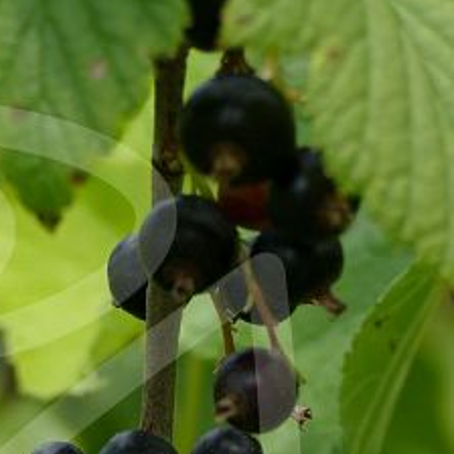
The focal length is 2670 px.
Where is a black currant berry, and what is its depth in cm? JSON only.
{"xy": [238, 130], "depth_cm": 29.8}
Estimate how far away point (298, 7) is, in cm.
29.1
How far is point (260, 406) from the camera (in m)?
0.319
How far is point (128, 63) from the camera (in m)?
0.292
